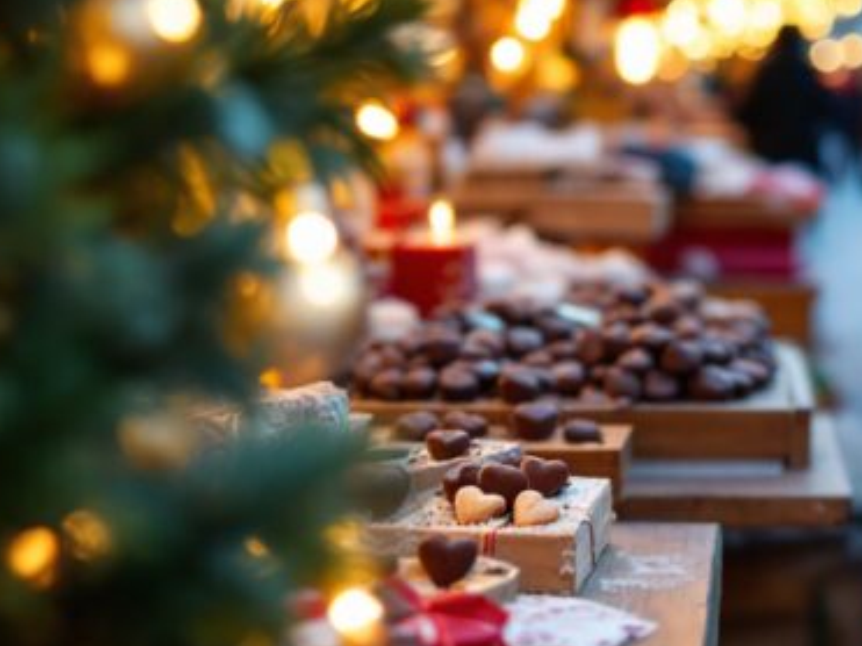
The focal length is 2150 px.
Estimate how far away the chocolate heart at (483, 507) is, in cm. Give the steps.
Opposite edges: (452, 505), (508, 505)
True span ≈ 7.9 cm
Apparent span = 508 - 452 = 56 px
Depth = focal length * true span / apparent span = 2150 * 7.9 / 56 = 303.3 cm
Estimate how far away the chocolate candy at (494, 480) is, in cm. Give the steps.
Opposite edges: (464, 467), (527, 488)
True span ≈ 9.6 cm
Apparent span = sqrt((527 - 464)^2 + (488 - 467)^2) = 66 px
Depth = focal length * true span / apparent span = 2150 * 9.6 / 66 = 312.7 cm
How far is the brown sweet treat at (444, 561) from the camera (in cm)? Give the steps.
Opposite edges: (417, 556), (478, 556)
True span ≈ 7.8 cm
Apparent span = 478 - 417 = 61 px
Depth = focal length * true span / apparent span = 2150 * 7.8 / 61 = 274.9 cm
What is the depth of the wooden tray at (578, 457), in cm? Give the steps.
Opposite edges: (517, 441), (621, 498)
True span ≈ 20.5 cm
Apparent span = sqrt((621 - 517)^2 + (498 - 441)^2) = 119 px
Depth = focal length * true span / apparent span = 2150 * 20.5 / 119 = 370.4 cm
